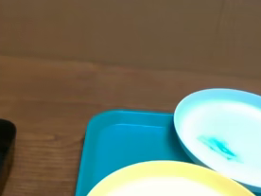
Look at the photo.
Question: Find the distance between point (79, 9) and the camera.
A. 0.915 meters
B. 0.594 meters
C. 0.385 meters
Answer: B

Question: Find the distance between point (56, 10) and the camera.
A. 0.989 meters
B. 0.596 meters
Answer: B

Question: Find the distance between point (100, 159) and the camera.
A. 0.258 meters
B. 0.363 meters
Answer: B

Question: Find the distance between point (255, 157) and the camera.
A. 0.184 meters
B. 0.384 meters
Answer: B

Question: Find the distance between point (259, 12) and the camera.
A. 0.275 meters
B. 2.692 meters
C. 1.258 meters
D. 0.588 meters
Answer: D

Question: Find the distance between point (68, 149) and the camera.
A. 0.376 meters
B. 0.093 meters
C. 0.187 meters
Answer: A

